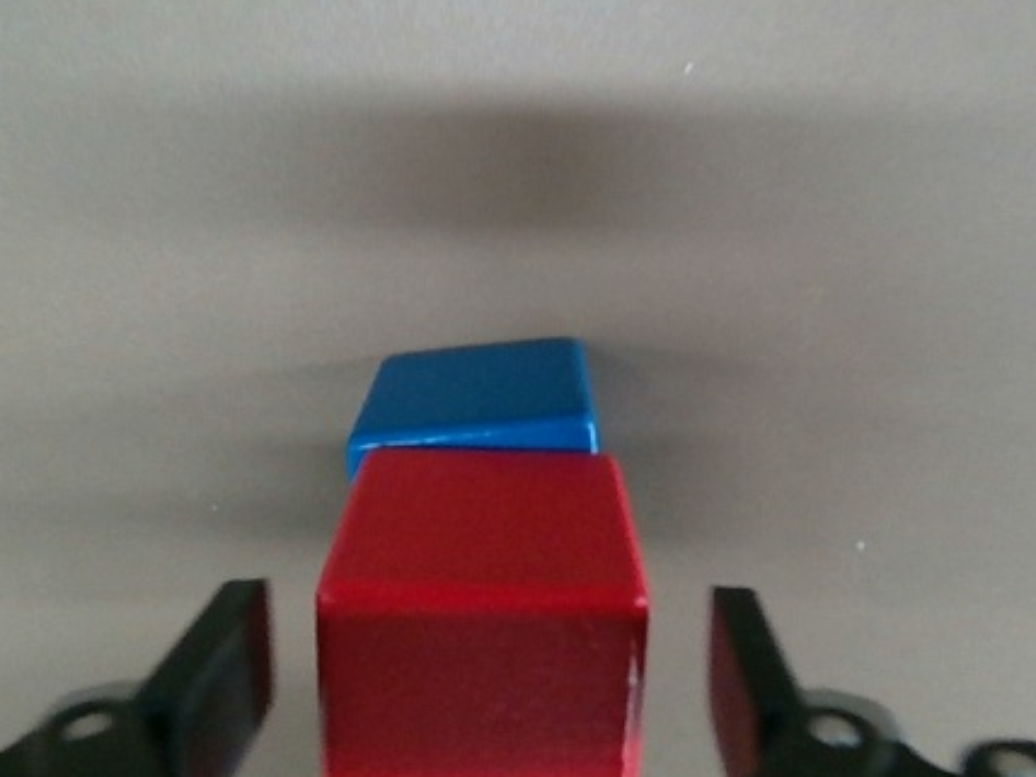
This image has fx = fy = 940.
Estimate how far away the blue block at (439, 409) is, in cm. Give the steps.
True size ≈ 4.8 cm
Edge pixels: (357, 419), (590, 391)
Size in pixels = sqrt((590 - 357)^2 + (419 - 391)^2) = 235 px
Distance from the camera = focal length * true size / size in pixels = 940 * 4.8 / 235 = 19.2 cm
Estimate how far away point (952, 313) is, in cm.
23.1
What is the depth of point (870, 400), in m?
0.237
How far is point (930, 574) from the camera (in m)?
0.251
